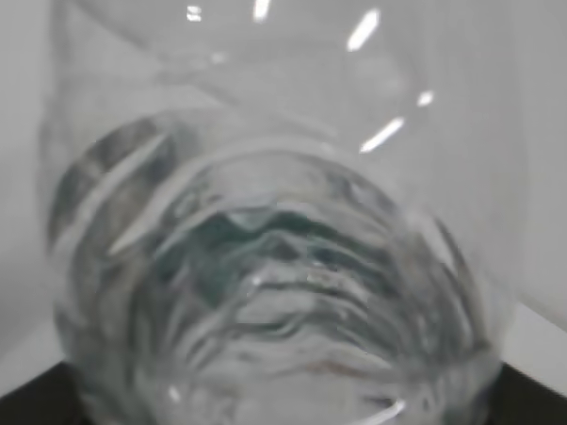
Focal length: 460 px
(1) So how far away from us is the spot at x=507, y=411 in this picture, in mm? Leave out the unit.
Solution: 67
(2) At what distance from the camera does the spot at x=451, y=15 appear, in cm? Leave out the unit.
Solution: 38.3
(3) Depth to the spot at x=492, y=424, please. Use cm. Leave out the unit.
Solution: 6.4
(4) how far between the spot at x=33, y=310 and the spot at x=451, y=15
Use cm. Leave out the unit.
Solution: 40.3
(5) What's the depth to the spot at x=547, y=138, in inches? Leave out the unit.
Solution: 15.9
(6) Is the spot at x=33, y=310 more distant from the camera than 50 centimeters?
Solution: No.
